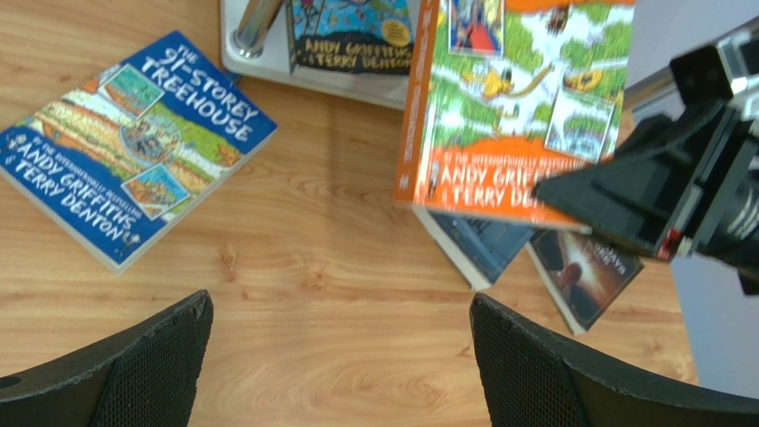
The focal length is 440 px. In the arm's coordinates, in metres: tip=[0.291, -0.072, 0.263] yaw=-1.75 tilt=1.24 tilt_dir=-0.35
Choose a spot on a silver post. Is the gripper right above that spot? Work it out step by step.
Silver post: pixel (254, 28)
Spot straight below the gripper: (201, 355)
Offset right in the picture ~ -0.005 m, after correcting for the viewing angle (in raw pixels, the point is right of the landing spot)
Offset up in the picture ~ 0.259 m
Picture right, in the arm's axes = (cos(yaw), sin(yaw)) = (cos(-1.75), sin(-1.75)) = (-0.178, -0.984)
Picture up, in the arm's axes = (-sin(yaw), cos(yaw)) = (0.984, -0.178)
Move = offset right * picture right + offset up * picture up = -0.005 * (-0.178, -0.984) + 0.259 * (0.984, -0.178) = (0.256, -0.041) m
New position = tip + move = (0.291, -0.072) + (0.256, -0.041) = (0.547, -0.113) m
Length of the move = sqrt(0.256**2 + (-0.041)**2) = 0.259 m
Lined up (within 0.02 m)? 0.259 >= 0.02, so no
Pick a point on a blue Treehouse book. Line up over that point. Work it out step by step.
Blue Treehouse book: pixel (131, 145)
Spot straight below the gripper: (201, 355)
Offset right in the picture ~ -0.080 m
Offset up in the picture ~ 0.162 m
Picture right, in the arm's axes = (cos(yaw), sin(yaw)) = (cos(-1.75), sin(-1.75)) = (-0.178, -0.984)
Picture up, in the arm's axes = (-sin(yaw), cos(yaw)) = (0.984, -0.178)
Move = offset right * picture right + offset up * picture up = -0.080 * (-0.178, -0.984) + 0.162 * (0.984, -0.178) = (0.174, 0.050) m
New position = tip + move = (0.291, -0.072) + (0.174, 0.050) = (0.465, -0.022) m
Length of the move = sqrt(0.174**2 + 0.050**2) = 0.181 m
Already lined up (within 0.02 m)? 0.181 >= 0.02, so no
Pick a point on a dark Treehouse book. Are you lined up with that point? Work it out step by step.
Dark Treehouse book: pixel (351, 33)
Spot straight below the gripper: (201, 355)
Offset right in the picture ~ 0.076 m
Offset up in the picture ~ 0.274 m
Picture right, in the arm's axes = (cos(yaw), sin(yaw)) = (cos(-1.75), sin(-1.75)) = (-0.178, -0.984)
Picture up, in the arm's axes = (-sin(yaw), cos(yaw)) = (0.984, -0.178)
Move = offset right * picture right + offset up * picture up = 0.076 * (-0.178, -0.984) + 0.274 * (0.984, -0.178) = (0.256, -0.124) m
New position = tip + move = (0.291, -0.072) + (0.256, -0.124) = (0.547, -0.196) m
Length of the move = sqrt(0.256**2 + (-0.124)**2) = 0.284 m
Lined up (within 0.02 m)? 0.284 >= 0.02, so no
